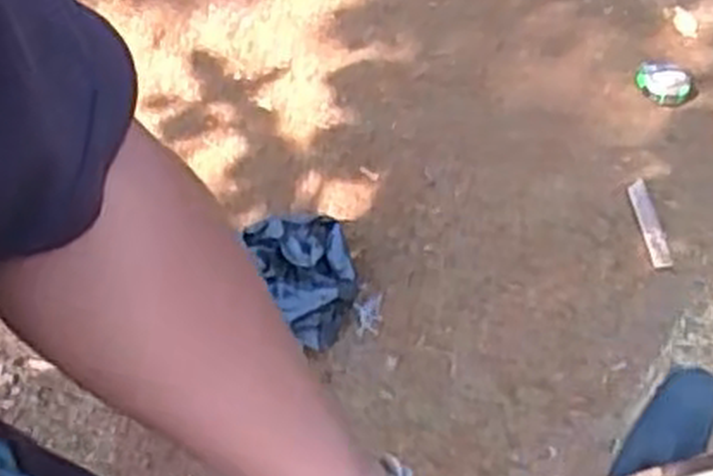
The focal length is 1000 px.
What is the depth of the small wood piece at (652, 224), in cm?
150.4
